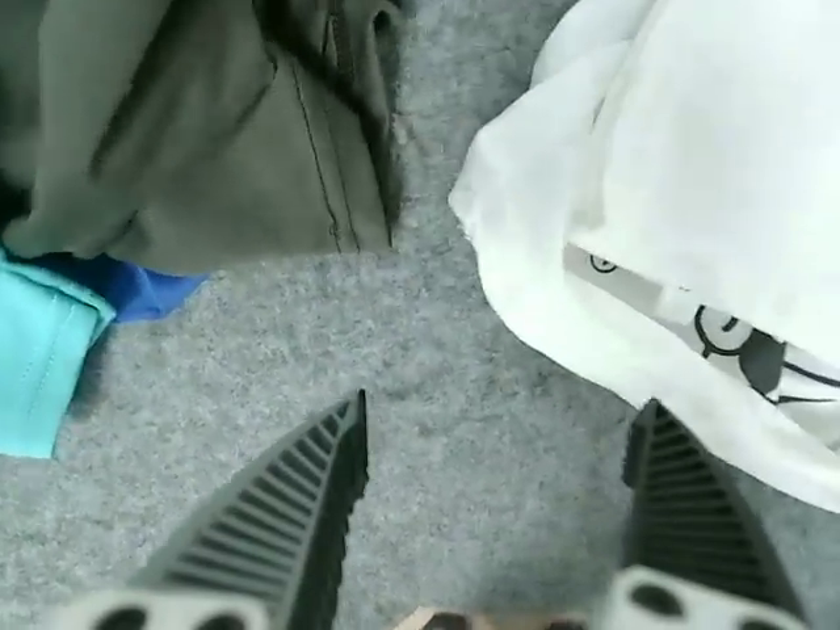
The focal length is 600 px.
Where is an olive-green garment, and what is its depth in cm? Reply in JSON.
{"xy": [214, 130], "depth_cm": 15.4}
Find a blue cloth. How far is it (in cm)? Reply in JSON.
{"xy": [54, 318], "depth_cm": 17.5}
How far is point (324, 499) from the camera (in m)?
0.097
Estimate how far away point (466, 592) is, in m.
0.245
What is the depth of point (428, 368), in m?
0.210
